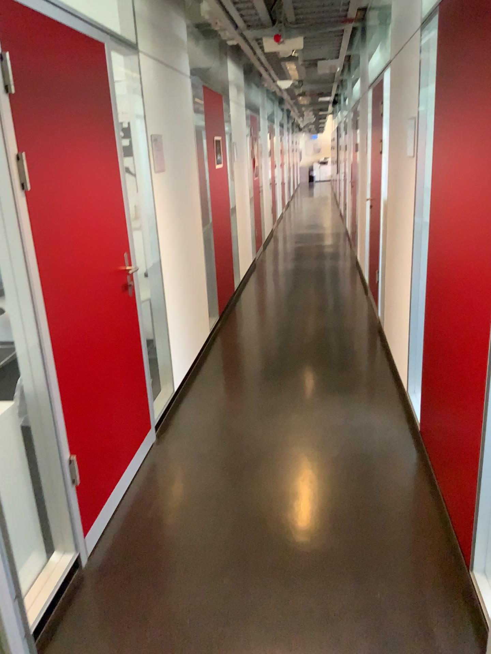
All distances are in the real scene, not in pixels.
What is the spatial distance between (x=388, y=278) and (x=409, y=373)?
74 cm

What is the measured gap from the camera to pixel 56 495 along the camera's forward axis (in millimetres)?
2086

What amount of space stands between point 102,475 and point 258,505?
73 centimetres

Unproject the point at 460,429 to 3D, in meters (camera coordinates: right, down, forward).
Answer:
(0.86, 0.43, 2.16)

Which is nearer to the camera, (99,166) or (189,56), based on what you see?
(99,166)

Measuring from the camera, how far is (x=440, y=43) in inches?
77.0

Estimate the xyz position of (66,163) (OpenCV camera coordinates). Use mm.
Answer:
(-700, -615, 2139)

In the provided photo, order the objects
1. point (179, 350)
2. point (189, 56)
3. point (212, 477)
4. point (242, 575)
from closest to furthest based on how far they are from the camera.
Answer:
point (242, 575), point (212, 477), point (179, 350), point (189, 56)

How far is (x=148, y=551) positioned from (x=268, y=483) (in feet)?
2.28

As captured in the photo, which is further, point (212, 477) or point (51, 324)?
point (212, 477)

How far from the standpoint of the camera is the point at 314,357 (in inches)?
172

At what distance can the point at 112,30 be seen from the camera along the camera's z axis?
2637 millimetres

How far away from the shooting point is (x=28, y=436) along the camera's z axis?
6.74ft

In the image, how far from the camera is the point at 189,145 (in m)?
4.24

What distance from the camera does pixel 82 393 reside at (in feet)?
7.42

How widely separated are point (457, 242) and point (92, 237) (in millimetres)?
1534

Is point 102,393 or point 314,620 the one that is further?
point 102,393

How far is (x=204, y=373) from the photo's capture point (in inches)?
163

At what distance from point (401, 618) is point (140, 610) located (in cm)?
93

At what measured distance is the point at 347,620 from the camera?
6.22 feet

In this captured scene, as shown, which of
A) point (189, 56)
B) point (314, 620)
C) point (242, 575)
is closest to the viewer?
point (314, 620)

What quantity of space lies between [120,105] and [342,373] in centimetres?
236

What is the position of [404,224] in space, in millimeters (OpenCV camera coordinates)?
(942, -561, 3209)
